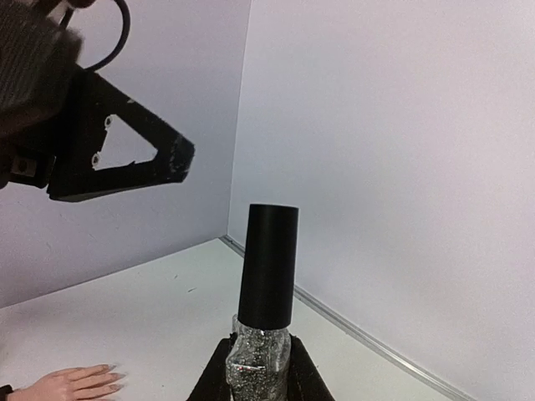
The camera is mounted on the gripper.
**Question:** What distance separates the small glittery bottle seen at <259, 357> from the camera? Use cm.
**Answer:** Roughly 7cm from the viewpoint.

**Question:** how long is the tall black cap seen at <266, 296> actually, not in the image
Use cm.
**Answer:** About 3cm.

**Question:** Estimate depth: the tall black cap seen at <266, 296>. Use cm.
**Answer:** Its depth is about 8cm.

